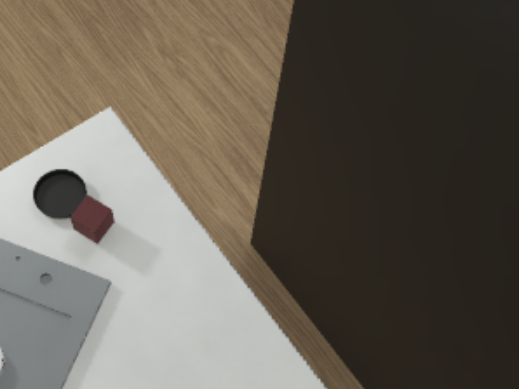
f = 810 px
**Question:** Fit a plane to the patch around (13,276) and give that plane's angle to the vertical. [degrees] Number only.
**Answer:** 90

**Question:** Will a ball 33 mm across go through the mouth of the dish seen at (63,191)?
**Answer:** Yep.

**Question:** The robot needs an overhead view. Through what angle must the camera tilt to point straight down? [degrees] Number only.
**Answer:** 27

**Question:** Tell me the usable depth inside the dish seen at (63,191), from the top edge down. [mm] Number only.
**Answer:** 8

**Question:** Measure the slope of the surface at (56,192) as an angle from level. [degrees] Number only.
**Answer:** 0

